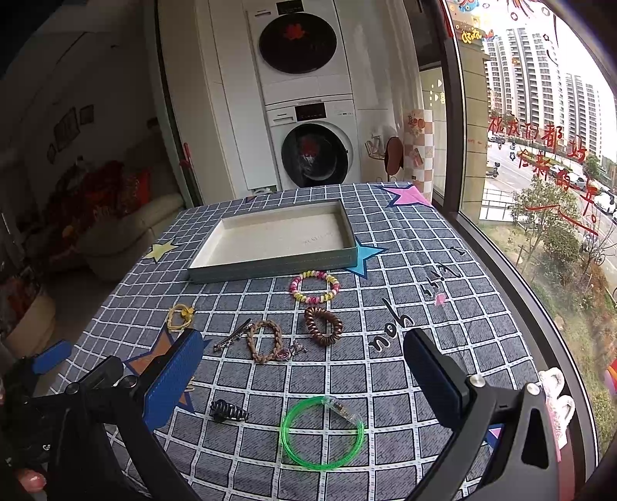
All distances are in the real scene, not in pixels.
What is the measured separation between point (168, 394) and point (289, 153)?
5.380ft

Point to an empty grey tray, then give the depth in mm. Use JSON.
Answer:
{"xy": [269, 265], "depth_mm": 372}

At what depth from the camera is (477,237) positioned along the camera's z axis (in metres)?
0.961

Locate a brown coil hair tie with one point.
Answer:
(322, 326)

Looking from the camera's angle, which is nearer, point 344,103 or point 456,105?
point 456,105

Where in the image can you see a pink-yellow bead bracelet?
[314,286]

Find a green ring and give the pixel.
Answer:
[322, 432]

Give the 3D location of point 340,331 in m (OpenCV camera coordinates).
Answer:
(0.043, 0.076, 0.256)

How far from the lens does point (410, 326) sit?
26.1 cm

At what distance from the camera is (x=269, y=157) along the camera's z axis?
62.11 inches

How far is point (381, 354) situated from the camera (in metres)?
0.239

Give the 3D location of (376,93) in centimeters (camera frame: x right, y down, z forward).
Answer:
(50.5, -115.7, 125.4)

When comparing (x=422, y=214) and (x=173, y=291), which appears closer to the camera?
(x=173, y=291)

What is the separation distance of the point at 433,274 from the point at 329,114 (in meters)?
1.436

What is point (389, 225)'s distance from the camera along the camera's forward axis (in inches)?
17.89

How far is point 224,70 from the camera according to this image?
116.6cm

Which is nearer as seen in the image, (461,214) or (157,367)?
(157,367)

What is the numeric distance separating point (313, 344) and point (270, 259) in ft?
0.502

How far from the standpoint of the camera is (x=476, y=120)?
80.6 cm

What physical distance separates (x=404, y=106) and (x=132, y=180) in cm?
207.7

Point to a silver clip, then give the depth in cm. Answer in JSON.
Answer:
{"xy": [232, 335], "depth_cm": 29.0}

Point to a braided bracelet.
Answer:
(264, 341)

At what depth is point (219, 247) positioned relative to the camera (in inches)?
19.55
